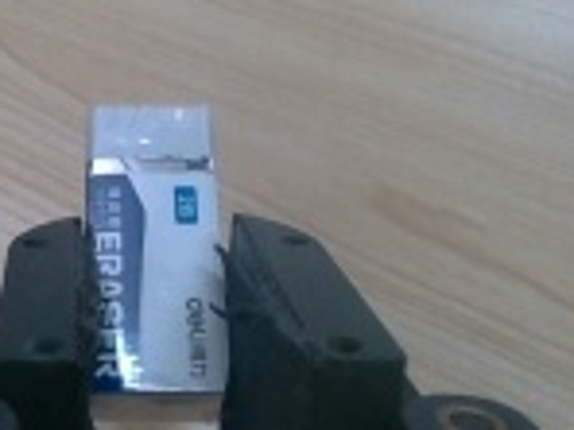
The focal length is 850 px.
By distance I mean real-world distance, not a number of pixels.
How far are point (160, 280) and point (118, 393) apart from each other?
1.8cm

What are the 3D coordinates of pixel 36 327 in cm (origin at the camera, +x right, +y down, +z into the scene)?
(-2.4, 1.1, 7.7)

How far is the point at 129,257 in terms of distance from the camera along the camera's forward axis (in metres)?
0.11

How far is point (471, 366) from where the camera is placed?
15.7 centimetres

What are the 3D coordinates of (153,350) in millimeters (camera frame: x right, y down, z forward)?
(-16, 16, 98)

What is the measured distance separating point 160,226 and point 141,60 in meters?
0.08

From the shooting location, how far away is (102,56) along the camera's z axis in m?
0.18

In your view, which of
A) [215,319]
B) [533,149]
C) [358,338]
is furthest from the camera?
[533,149]

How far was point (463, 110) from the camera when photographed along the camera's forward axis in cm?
18.6

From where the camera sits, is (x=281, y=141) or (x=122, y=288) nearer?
(x=122, y=288)

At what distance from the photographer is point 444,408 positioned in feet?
0.26

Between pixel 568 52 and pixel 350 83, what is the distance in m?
0.05

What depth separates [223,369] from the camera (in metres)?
0.10

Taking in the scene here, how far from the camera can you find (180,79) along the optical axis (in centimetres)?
18.0

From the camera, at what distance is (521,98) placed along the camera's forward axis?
19.0 centimetres

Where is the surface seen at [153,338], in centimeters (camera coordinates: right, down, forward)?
(-1.6, 1.5, 10.0)

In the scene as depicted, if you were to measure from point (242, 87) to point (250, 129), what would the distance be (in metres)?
0.01

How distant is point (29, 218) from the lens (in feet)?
0.51

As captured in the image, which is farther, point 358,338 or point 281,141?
point 281,141

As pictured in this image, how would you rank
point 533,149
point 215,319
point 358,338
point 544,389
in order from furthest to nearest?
point 533,149
point 544,389
point 215,319
point 358,338

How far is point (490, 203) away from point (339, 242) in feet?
0.10

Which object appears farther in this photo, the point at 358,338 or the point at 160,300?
the point at 160,300

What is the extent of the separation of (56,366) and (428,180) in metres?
0.12
